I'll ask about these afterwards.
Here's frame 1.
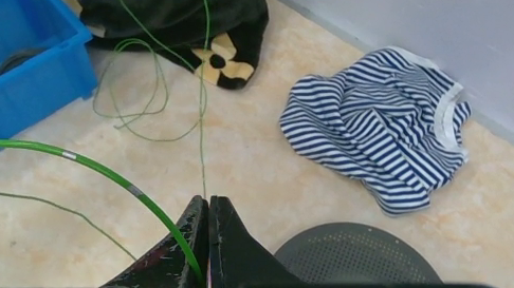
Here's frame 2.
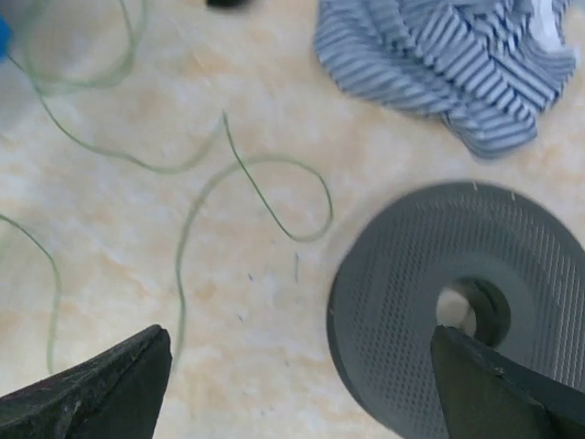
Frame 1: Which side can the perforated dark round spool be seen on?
right
